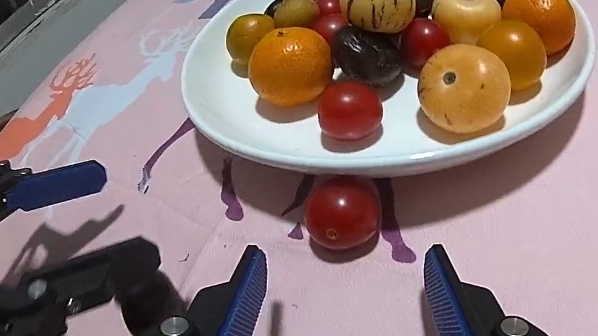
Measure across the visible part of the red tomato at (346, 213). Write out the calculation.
Actual span ≈ 3.0 cm
Edge pixels: (303, 213), (381, 213)
Span in the image = 381 - 303 = 78 px
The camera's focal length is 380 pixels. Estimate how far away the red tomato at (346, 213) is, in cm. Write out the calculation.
Depth = focal length × actual span / span in the image = 380 × 3.0 / 78 = 14.6 cm
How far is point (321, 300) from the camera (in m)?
0.144
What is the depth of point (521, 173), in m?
0.164
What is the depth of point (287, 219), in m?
0.175
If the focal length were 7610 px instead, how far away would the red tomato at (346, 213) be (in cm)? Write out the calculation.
Depth = focal length × actual span / span in the image = 7610 × 3.0 / 78 = 292.7 cm
